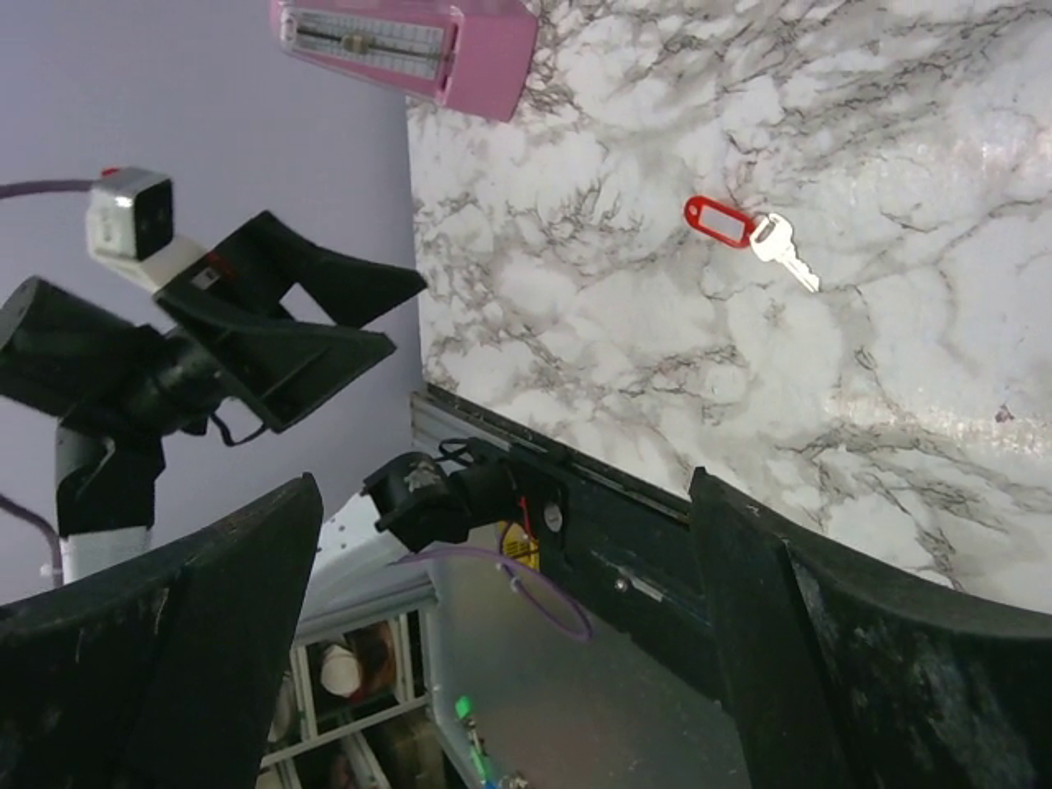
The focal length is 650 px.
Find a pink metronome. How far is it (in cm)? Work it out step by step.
Location: (454, 53)
Edge pixels: (306, 59), (530, 59)
Size in pixels = 530 - 306 = 224 px
True size ≈ 18.4 cm
Distance = focal length · true size / size in pixels = 650 · 18.4 / 224 = 53.4 cm
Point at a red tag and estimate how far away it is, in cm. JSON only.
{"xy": [710, 217], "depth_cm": 40.1}
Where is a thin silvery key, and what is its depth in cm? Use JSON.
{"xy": [773, 237], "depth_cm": 37.2}
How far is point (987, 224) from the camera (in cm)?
27.8
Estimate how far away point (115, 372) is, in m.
0.40
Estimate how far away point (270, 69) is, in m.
0.75
